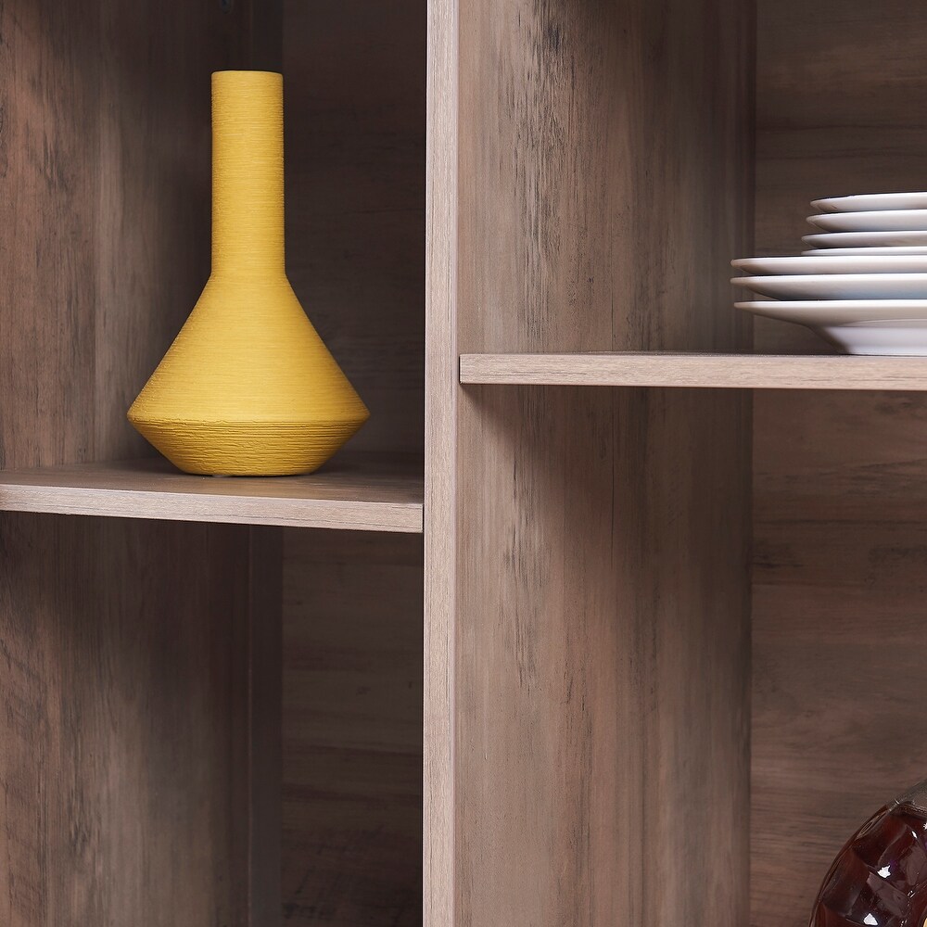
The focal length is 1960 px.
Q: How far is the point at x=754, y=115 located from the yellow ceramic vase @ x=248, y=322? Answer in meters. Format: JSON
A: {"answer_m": 0.41}
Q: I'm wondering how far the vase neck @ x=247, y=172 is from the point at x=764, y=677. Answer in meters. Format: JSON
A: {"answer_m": 0.51}
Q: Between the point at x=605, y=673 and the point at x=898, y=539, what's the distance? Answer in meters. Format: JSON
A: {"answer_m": 0.31}
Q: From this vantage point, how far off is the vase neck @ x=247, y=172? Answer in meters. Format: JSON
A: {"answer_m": 1.13}
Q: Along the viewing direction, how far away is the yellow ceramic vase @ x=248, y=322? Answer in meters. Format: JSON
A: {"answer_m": 1.11}
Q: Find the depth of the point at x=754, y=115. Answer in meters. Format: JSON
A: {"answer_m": 1.33}
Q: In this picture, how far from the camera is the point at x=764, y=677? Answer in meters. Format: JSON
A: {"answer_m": 1.36}
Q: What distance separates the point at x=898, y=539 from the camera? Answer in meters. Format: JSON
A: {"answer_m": 1.31}
